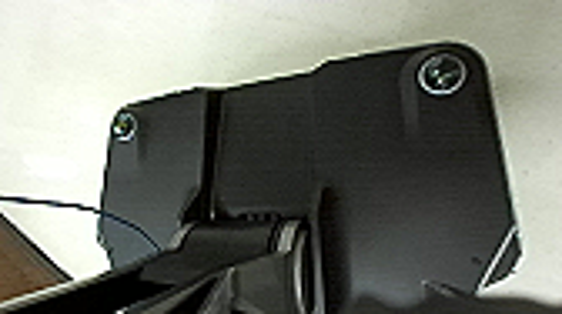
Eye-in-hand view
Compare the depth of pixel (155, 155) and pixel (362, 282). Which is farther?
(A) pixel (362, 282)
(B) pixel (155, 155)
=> (B) pixel (155, 155)
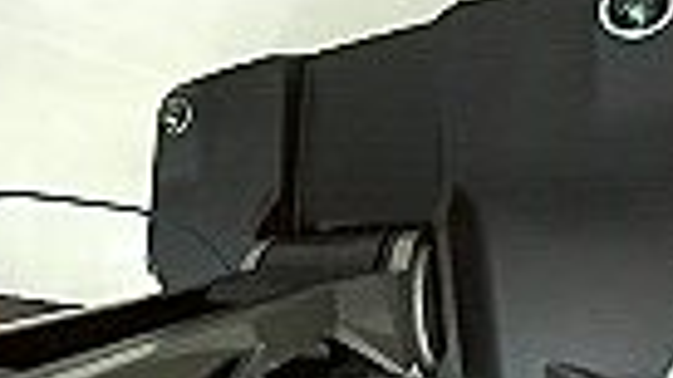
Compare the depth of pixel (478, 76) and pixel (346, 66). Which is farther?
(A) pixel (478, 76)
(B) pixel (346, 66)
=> (B) pixel (346, 66)
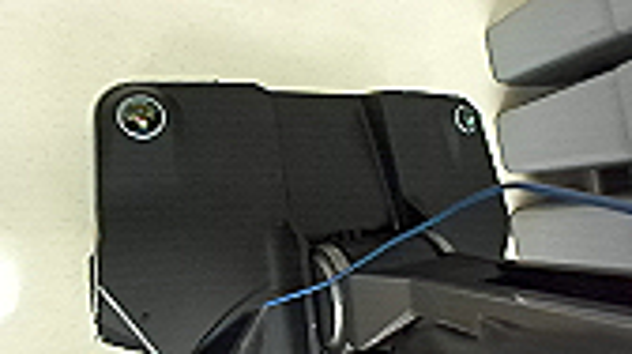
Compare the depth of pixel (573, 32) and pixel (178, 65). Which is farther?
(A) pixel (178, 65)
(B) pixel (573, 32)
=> (B) pixel (573, 32)
